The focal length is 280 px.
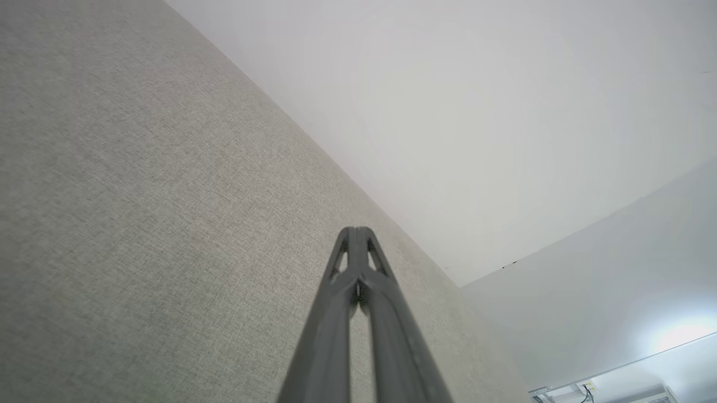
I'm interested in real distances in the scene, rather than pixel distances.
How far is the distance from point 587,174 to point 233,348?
0.815 meters

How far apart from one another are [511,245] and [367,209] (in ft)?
1.877

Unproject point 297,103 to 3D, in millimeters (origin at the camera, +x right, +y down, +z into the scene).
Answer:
(-128, -190, 585)

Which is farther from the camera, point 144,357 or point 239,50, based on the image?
point 239,50

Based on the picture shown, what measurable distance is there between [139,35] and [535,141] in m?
0.717

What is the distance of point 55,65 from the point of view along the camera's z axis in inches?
7.58

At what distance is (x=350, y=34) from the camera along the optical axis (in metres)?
0.517

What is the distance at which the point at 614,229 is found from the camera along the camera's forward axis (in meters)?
0.760

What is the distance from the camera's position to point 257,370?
178 millimetres

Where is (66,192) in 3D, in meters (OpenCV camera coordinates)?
(-0.168, 0.000, 0.152)

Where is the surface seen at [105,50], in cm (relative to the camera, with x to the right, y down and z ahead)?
(-22.7, -12.8, 23.7)

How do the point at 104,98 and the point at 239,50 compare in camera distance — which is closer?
the point at 104,98

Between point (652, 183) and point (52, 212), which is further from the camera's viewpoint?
point (652, 183)

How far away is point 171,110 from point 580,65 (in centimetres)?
67.5

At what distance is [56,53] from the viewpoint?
0.654 feet

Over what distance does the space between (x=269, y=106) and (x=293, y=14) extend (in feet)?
0.708

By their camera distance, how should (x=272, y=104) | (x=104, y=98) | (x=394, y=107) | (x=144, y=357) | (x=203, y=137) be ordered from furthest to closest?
(x=394, y=107) > (x=272, y=104) > (x=203, y=137) > (x=104, y=98) > (x=144, y=357)

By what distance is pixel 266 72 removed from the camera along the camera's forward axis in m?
0.552

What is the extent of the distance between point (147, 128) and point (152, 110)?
26 mm

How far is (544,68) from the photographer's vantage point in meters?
0.518

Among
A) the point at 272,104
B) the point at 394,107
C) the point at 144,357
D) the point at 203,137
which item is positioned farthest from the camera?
the point at 394,107

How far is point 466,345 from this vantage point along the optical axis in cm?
42.3

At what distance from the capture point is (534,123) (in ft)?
1.934
